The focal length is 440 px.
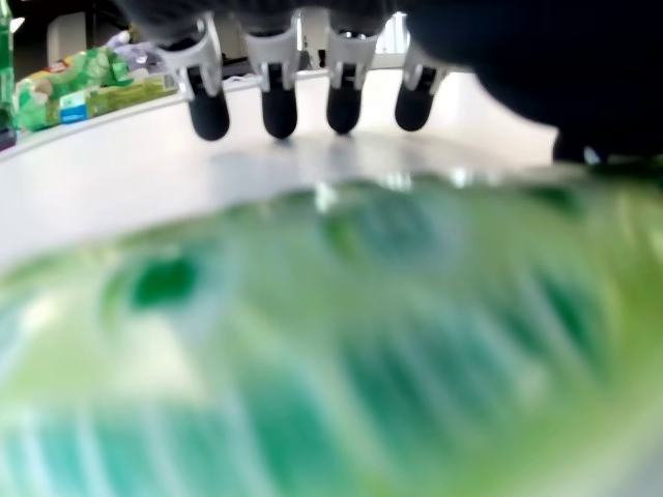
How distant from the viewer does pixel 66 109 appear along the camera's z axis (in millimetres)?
360

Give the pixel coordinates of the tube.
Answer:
(333,362)

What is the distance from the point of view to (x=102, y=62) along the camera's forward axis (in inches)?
17.81

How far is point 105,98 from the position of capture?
0.385 metres

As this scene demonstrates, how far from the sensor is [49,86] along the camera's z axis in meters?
0.396
